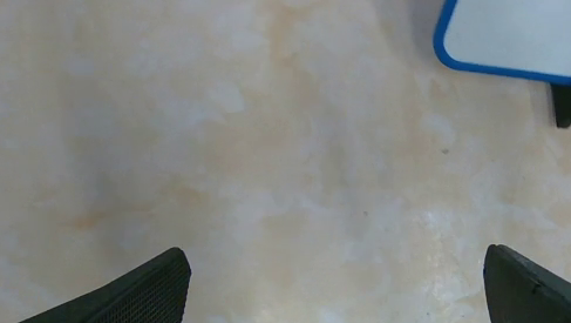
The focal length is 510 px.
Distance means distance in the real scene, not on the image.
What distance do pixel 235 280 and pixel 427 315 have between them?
11.8cm

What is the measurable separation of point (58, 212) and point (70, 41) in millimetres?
93

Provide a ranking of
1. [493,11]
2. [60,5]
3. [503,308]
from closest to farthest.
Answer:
1. [503,308]
2. [493,11]
3. [60,5]

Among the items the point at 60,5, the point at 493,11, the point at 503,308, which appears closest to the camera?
the point at 503,308

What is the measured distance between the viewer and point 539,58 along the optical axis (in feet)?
0.929

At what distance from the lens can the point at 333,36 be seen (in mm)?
308

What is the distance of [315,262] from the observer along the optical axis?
0.294 m

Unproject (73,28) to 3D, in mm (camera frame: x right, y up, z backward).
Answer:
(-115, 72, -294)

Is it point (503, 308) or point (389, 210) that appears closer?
point (503, 308)

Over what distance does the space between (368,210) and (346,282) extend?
1.75 inches

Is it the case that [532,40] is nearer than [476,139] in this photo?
Yes

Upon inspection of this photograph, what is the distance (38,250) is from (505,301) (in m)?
0.245

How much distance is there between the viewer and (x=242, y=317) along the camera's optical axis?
0.287 metres

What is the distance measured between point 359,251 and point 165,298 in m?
0.185

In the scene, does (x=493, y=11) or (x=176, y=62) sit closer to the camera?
(x=493, y=11)

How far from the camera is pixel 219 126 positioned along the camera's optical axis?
0.296 m

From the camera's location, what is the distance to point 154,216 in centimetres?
28.8

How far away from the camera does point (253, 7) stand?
305mm

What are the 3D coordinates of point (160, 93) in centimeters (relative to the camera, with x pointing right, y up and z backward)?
(-6.9, 3.8, -29.5)

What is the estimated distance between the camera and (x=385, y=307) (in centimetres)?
29.5

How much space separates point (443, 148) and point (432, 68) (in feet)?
0.165

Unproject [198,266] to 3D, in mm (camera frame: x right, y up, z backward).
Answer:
(-48, -59, -287)

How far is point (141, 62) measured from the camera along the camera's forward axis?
0.296 meters
